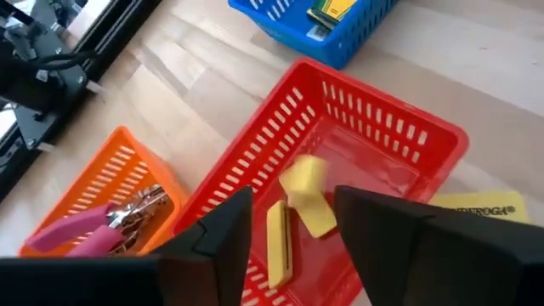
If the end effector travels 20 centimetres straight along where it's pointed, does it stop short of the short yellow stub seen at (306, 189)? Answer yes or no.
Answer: No.
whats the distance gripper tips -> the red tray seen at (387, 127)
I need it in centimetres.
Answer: 9.8
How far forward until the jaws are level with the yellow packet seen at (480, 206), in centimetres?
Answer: 4.3
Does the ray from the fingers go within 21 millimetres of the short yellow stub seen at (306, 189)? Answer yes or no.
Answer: No.
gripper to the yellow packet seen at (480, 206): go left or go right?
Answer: right
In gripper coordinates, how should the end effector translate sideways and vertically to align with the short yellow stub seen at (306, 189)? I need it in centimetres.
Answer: right: 1.4; down: 3.7
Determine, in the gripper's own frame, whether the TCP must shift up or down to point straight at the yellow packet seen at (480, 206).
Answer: down
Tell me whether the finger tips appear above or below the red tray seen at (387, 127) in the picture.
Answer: Below.
